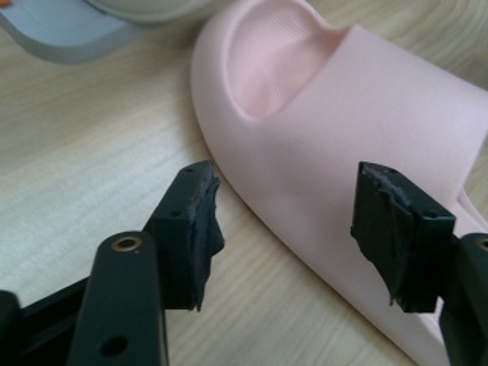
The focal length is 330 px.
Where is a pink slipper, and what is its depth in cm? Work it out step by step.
Position in the image: (316, 99)
Endpoints: (296, 254), (399, 50)
Apparent size = √((399 - 296)² + (254 - 50)²) = 229 px
True size ≈ 10.5 cm
Distance from the camera = focal length · true size / apparent size = 330 · 10.5 / 229 = 15.1 cm
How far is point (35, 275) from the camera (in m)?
0.126
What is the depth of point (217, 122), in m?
0.151
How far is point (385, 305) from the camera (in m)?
0.152
